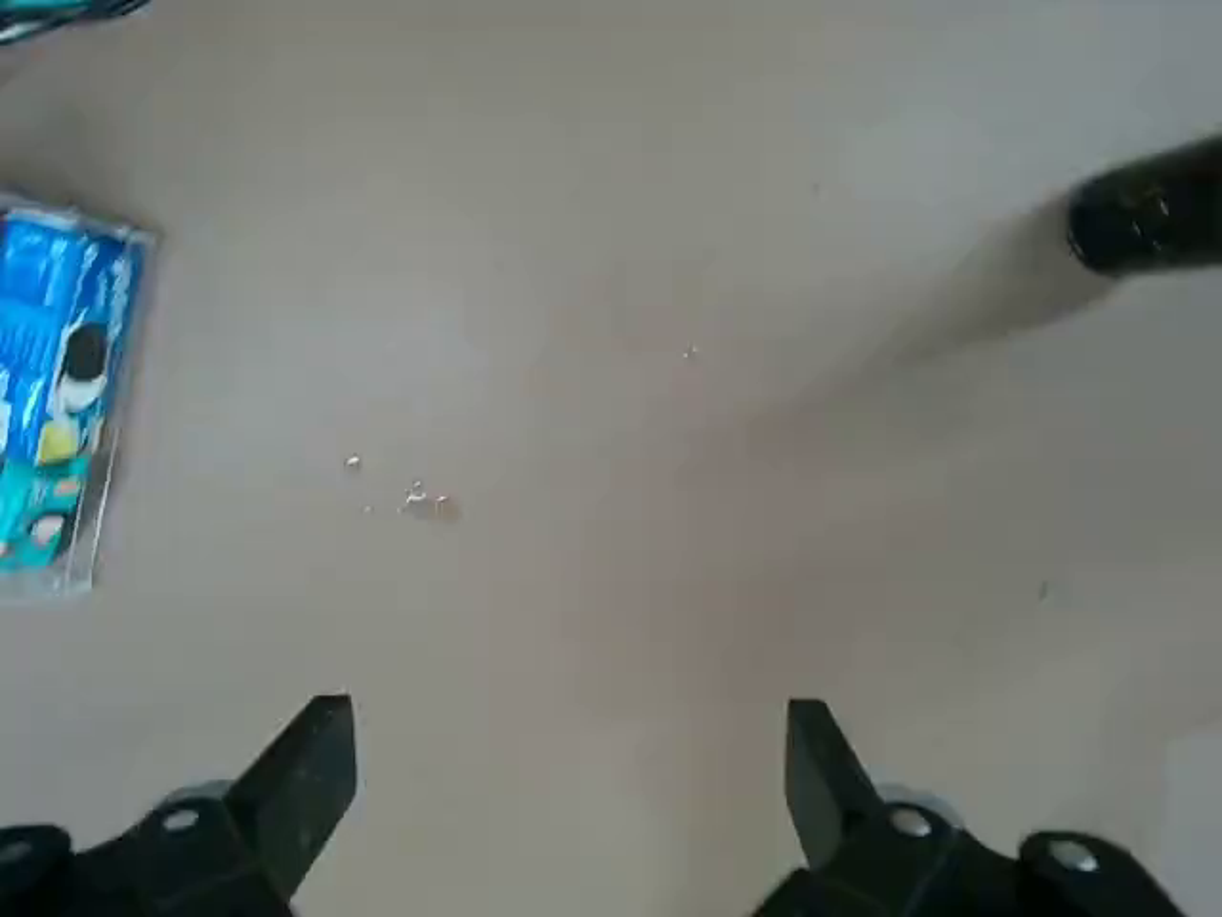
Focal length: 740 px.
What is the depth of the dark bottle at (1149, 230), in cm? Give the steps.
Real size ≈ 7.9 cm
Opposite edges: (1141, 161), (1154, 271)
Size in pixels = √((1154 − 1141)² + (271 − 161)²) = 111 px
Distance = focal length × real size / size in pixels = 740 × 7.9 / 111 = 52.7 cm
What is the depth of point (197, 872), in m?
0.08
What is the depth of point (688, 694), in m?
0.66
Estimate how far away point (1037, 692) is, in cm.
66.3
